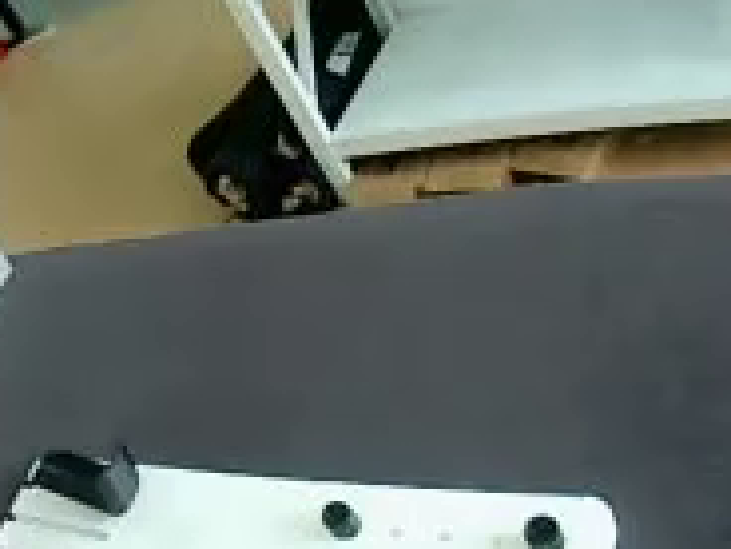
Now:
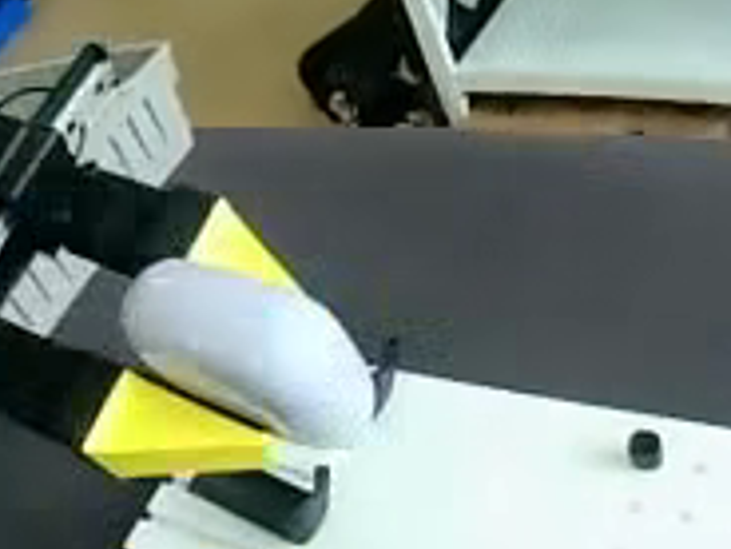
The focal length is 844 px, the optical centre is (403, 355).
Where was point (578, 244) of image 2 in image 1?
[308, 322]
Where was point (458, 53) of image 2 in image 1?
[333, 121]
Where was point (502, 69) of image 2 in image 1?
[377, 130]
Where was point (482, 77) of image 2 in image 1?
[359, 141]
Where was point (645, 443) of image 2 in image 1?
[338, 513]
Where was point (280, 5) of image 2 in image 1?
[171, 93]
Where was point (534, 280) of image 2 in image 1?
[267, 364]
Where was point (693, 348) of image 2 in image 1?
[400, 410]
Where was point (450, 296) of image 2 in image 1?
[197, 389]
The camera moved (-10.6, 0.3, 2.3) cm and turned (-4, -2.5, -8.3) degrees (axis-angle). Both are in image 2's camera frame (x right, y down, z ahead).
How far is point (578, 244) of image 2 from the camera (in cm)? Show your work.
Same point in image 1: (308, 322)
Lens distortion: small
Corrected for the turn = (308, 322) rotated by (4, 2.5, 8.3) degrees = (355, 252)
Disparity in x = 355 - 578 = -223 px
Pixels from centre = 355 - 403 = -48 px
Depth = (focal length * move right - pixels from centre * move ahead) / disparity = (844 * (-10.6) - (-48) * 2.3) / (-223) = (-8946.4 - (-110.4)) / (-223) = -8836 / (-223) = 39.6 cm
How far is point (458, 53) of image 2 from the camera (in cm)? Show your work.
Same point in image 1: (333, 121)
Lens distortion: too large to triangulate
Depth by eye ~ 169.0 cm
